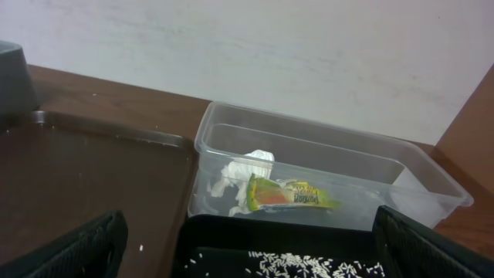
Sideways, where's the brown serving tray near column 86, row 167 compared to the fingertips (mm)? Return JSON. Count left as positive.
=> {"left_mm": 213}
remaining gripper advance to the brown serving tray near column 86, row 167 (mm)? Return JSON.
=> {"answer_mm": 213}
